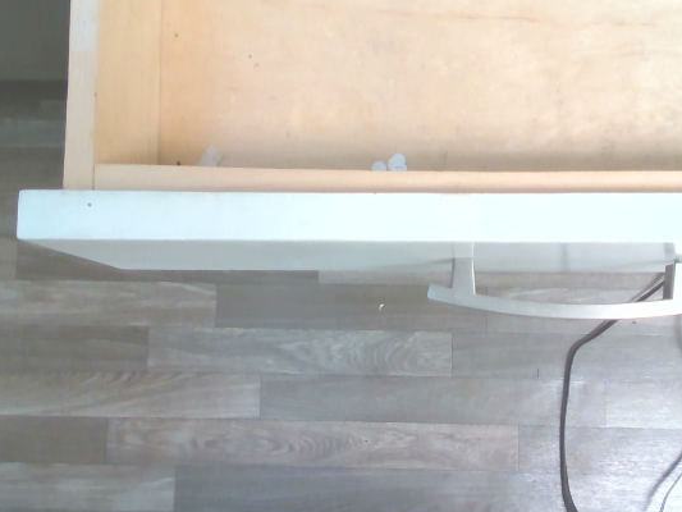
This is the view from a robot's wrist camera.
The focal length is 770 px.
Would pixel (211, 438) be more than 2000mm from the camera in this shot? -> no
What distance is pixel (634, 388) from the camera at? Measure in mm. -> 1110
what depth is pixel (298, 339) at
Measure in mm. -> 1143
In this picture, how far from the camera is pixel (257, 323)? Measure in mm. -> 1149
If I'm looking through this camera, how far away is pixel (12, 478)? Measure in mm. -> 1149
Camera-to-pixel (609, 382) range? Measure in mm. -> 1113
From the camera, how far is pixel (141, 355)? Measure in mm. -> 1154
